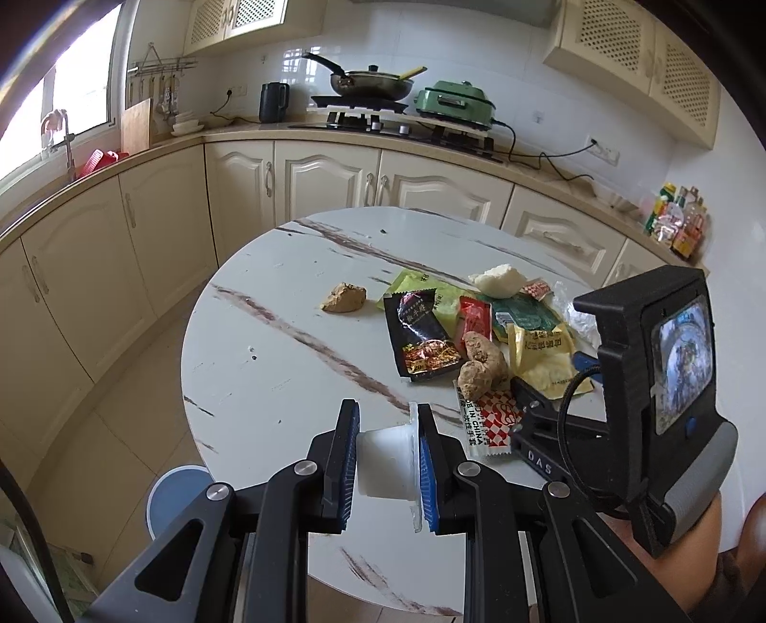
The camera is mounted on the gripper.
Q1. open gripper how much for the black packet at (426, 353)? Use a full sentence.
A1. The estimated width of the black packet at (426, 353) is 0.06 m.

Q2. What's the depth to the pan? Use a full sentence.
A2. The image puts the pan at a depth of 0.89 m.

